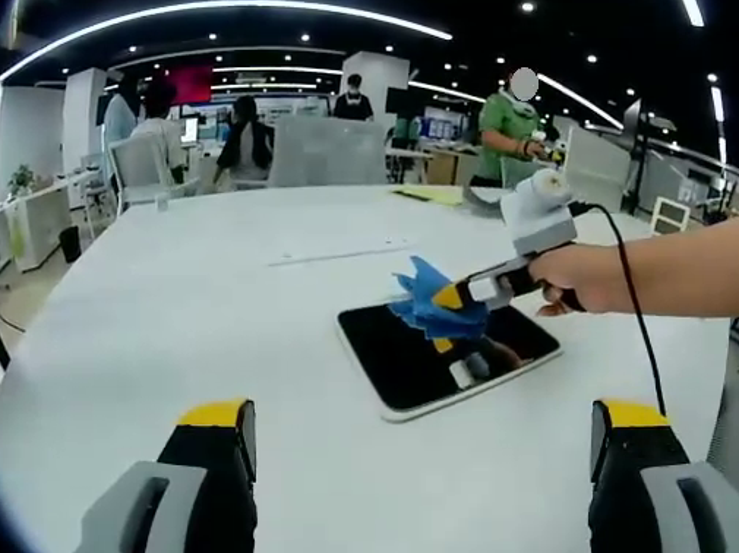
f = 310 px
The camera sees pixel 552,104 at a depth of 467.3 centimetres.
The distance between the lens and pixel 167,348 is 28.6 centimetres.
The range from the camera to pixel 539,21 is 260.5 centimetres.
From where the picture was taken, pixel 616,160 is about 111.1 centimetres away.
